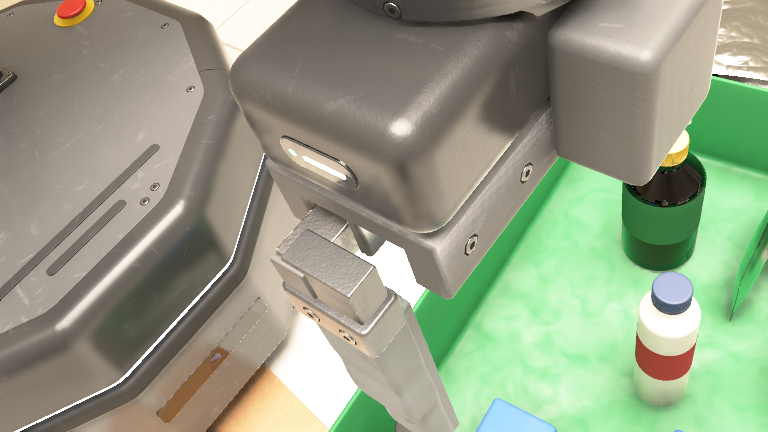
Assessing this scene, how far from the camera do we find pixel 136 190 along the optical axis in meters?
0.61

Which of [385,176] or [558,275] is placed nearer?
[385,176]

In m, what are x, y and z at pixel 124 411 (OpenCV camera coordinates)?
(-0.222, 0.167, 0.626)

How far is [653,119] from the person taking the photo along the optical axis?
135 millimetres

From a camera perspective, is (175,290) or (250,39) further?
(250,39)

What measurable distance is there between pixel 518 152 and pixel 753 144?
68.6 centimetres

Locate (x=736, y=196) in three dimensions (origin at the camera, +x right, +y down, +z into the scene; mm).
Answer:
(362, -20, 752)

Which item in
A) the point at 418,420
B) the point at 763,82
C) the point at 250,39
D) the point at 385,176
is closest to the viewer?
the point at 385,176

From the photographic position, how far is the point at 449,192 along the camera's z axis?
0.13 meters

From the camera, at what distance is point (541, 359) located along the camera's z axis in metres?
0.70

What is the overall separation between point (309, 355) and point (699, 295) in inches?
15.39

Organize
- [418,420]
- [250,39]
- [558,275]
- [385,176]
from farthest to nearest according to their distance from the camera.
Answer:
[250,39]
[558,275]
[418,420]
[385,176]

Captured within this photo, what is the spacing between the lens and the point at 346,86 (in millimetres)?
125

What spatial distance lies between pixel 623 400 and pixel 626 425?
23 millimetres

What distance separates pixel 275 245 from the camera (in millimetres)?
735

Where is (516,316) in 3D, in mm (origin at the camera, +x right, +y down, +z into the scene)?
(132, 100, 730)

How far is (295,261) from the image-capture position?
0.15 m

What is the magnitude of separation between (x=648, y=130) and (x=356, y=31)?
57 mm

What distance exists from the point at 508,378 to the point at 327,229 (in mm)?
573

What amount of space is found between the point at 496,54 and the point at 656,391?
56.5cm

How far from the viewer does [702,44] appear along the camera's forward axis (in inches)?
5.51

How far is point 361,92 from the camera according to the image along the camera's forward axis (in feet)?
0.40

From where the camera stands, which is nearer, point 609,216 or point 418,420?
point 418,420
